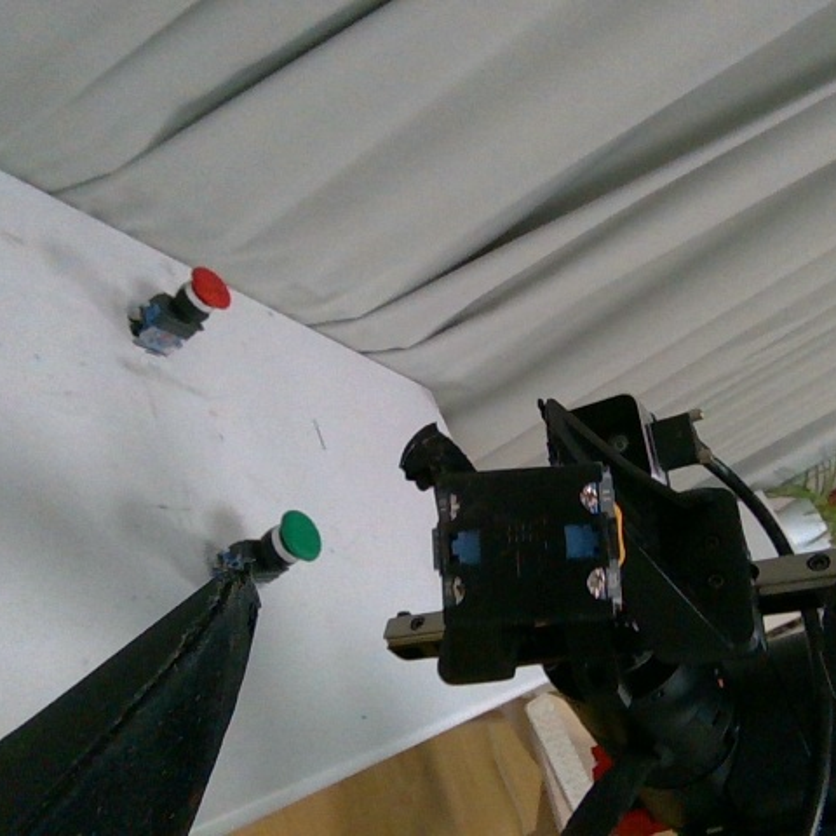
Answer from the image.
Relative to the gripper, the green button is on the left.
From where the picture was taken, the green button is about 0.470 metres away.
